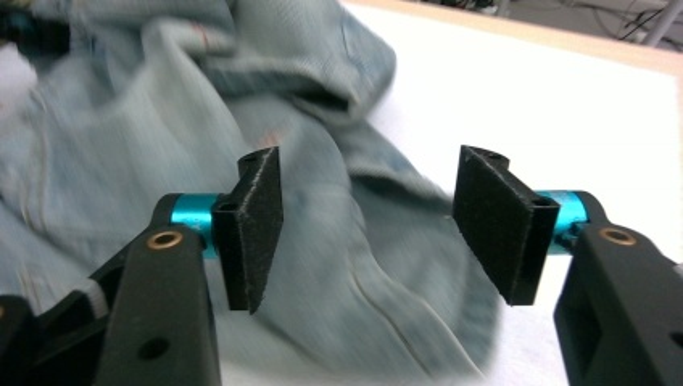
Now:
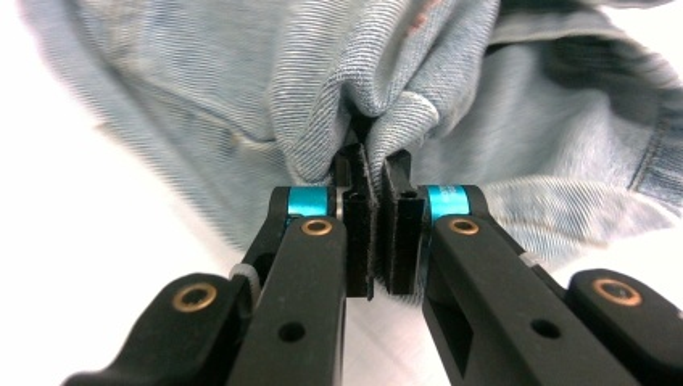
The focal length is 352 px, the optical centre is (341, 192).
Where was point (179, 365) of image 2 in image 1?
on the gripper
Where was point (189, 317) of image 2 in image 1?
on the gripper
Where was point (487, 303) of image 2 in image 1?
on the gripper
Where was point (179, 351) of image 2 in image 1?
on the gripper
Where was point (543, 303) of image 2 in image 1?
on the gripper
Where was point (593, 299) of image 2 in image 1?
on the gripper
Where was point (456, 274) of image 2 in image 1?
on the gripper
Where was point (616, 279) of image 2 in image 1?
on the gripper
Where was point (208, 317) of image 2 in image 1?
on the gripper
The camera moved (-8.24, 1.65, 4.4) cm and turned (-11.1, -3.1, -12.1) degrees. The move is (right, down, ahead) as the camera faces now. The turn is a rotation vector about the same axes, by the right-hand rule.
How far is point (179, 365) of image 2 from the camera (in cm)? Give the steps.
Same point in image 1: it moves with the camera, so can't triangulate
Depth by eye ~ 4.7 cm
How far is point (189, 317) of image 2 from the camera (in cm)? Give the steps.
Same point in image 1: it moves with the camera, so can't triangulate
Depth by eye ~ 5.4 cm
